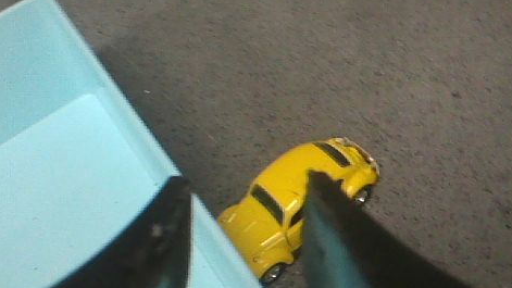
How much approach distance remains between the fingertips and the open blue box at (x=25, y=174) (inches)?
10.2 inches

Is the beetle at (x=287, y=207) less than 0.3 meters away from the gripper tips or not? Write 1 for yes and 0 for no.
1

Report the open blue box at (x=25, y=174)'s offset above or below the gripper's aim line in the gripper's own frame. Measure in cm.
Down 13.1 centimeters

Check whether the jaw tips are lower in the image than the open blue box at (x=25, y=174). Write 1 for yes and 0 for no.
1

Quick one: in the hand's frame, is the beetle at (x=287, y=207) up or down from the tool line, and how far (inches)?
Down 3.7 inches

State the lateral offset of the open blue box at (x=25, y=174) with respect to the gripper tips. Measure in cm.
Left 15.8 centimeters

